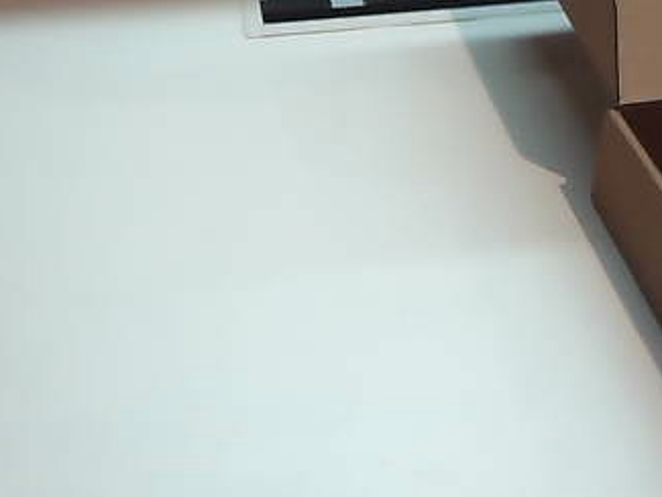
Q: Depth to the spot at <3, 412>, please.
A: 41.6 centimeters
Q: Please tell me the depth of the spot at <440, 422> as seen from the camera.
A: 41.0 centimeters
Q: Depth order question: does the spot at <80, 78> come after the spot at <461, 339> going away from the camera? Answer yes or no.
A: yes
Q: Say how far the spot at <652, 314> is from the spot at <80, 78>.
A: 38.0 centimeters
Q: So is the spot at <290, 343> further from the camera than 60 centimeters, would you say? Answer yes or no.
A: no
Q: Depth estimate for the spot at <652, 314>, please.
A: 45.4 centimeters
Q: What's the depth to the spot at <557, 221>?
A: 50.0 centimeters
